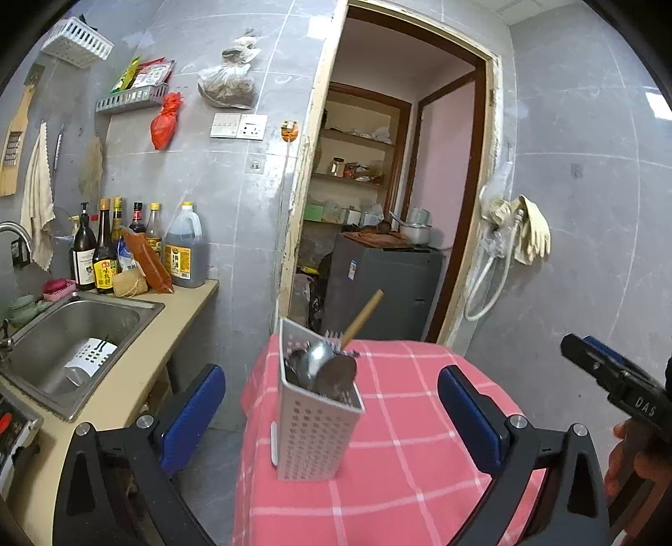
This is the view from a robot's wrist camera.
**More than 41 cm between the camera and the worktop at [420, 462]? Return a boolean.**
false

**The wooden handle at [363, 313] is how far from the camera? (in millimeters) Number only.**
293

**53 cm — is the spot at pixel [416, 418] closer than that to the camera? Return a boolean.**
true

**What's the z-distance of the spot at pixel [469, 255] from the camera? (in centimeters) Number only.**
93.7

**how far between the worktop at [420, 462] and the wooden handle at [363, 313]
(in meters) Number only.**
0.233

